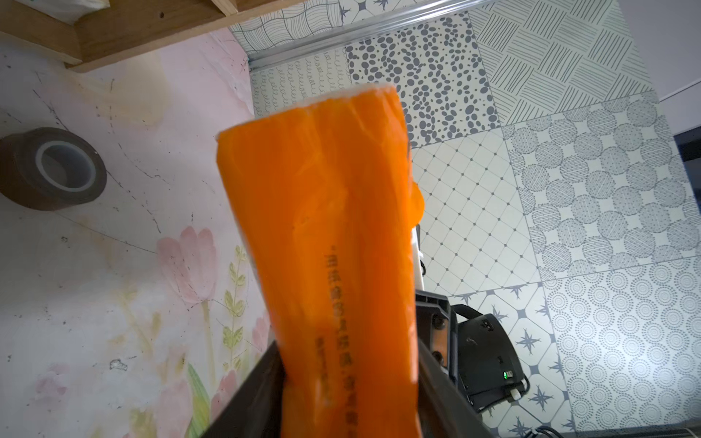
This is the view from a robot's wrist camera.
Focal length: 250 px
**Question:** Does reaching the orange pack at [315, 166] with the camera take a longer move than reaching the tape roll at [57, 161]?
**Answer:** No.

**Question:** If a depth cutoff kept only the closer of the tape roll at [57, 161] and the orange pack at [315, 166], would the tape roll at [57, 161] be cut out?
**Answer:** Yes.

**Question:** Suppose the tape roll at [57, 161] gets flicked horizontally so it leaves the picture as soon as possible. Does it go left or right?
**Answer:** Left.

